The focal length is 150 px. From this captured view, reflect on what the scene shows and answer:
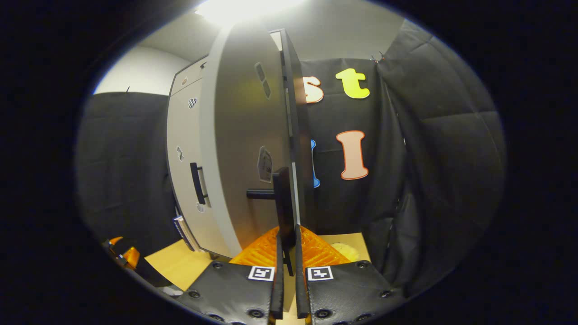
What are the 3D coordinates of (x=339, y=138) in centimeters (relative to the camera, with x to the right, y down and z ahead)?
(10.8, -6.8, 29.9)

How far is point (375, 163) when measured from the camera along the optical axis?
29.0cm

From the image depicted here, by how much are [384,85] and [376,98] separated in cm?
5.4

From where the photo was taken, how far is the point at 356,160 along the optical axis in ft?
0.978

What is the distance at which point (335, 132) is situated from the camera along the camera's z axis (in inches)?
11.78

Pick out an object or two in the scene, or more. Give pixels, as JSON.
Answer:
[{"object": "tall pale grey cabinet door", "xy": [246, 149]}]

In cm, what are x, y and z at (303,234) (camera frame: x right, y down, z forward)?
(1.2, 7.0, 11.7)

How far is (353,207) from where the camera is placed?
1.036 ft

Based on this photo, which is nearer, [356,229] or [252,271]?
[252,271]

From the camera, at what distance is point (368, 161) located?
29.3cm

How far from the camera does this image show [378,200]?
297mm

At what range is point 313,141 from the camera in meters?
0.311

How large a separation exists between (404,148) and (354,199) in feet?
0.598

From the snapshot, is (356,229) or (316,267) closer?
(316,267)

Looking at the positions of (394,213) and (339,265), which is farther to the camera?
(394,213)

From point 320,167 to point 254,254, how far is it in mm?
259

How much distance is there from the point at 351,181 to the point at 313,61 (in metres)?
0.366

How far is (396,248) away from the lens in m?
0.227
